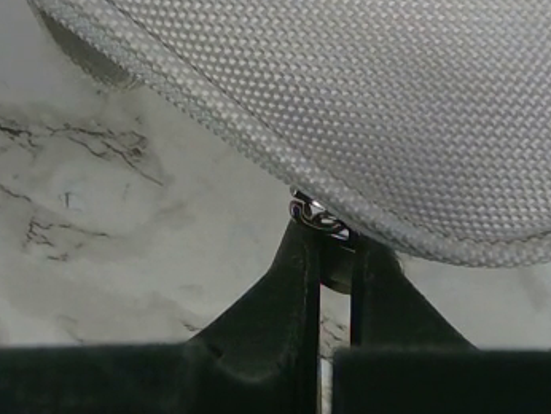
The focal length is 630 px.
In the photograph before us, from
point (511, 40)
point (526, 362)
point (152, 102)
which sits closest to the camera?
point (526, 362)

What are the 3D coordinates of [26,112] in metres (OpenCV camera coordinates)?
(-0.078, -0.031, 0.210)

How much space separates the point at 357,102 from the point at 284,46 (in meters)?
0.014

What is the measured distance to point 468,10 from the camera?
0.084 metres

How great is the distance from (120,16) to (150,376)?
0.075 meters

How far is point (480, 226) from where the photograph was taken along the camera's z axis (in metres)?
0.094

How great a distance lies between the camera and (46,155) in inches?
8.46

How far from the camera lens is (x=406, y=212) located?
97mm

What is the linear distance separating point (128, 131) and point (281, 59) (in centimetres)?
12.3

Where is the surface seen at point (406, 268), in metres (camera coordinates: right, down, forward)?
(0.044, 0.020, 0.207)

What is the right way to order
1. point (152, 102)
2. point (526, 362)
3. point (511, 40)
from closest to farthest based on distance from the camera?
point (526, 362)
point (511, 40)
point (152, 102)

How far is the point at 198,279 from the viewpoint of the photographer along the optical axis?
222mm

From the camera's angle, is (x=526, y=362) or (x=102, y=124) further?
(x=102, y=124)

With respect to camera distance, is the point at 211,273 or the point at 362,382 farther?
the point at 211,273

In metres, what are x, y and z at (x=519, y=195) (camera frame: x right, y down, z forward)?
(0.037, -0.002, 0.091)

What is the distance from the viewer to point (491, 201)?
9.2 centimetres

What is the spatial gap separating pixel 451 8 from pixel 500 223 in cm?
3.4

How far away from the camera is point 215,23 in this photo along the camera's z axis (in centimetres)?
9.4

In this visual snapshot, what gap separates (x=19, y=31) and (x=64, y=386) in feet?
0.620

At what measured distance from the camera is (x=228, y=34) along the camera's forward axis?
94mm

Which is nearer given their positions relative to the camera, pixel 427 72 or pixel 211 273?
pixel 427 72

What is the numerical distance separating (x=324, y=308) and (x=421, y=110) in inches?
1.27

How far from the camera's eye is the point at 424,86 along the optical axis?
88 mm
